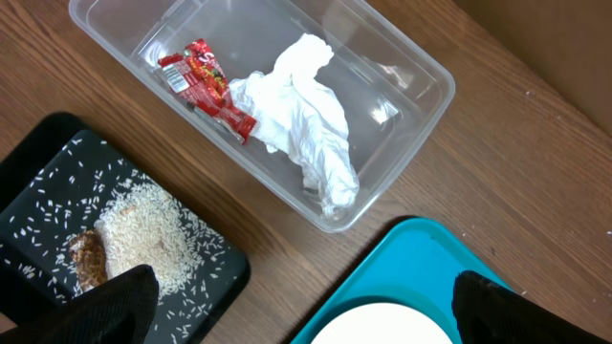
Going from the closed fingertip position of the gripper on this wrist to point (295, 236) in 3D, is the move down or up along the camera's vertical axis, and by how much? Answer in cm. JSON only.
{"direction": "down", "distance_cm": 4.1}

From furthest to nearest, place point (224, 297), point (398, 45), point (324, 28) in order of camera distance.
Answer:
point (324, 28) → point (224, 297) → point (398, 45)

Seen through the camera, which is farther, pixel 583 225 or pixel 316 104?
pixel 583 225

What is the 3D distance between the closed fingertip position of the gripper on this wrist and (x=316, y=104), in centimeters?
25.2

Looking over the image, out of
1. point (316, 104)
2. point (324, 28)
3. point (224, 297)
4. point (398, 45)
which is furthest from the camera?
point (324, 28)

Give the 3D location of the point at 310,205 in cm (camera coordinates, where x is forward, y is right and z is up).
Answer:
(36.7, 0.3, -3.8)

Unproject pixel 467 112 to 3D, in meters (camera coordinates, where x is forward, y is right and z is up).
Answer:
(0.400, 0.207, 0.079)

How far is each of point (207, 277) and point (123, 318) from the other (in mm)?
288

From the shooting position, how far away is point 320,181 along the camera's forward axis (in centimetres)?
30.8

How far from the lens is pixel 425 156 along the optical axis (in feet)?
1.277

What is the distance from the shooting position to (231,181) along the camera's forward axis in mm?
365

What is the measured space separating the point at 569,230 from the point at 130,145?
0.555 metres

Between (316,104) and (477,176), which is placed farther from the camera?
(477,176)

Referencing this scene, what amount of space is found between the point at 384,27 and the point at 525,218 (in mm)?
301

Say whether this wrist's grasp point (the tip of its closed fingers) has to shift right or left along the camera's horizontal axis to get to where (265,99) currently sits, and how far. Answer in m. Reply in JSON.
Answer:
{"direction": "left", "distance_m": 0.045}

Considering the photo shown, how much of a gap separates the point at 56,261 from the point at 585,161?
0.657 m

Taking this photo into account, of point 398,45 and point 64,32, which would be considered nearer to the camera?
point 398,45

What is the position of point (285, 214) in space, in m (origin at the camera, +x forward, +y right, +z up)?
(0.367, -0.026, -0.049)

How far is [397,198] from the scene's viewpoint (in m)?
0.380

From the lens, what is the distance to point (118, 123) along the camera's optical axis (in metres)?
0.361

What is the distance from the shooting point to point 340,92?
38.7 cm

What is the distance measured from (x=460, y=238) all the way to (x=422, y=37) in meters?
0.263

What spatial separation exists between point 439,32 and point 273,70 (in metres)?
0.227

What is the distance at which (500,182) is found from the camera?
39.4 centimetres

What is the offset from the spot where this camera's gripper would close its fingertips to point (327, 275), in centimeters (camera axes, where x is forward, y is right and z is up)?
(26.9, 2.4, -8.6)

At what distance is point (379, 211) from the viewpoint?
0.377 m

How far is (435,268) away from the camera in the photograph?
1.229 feet
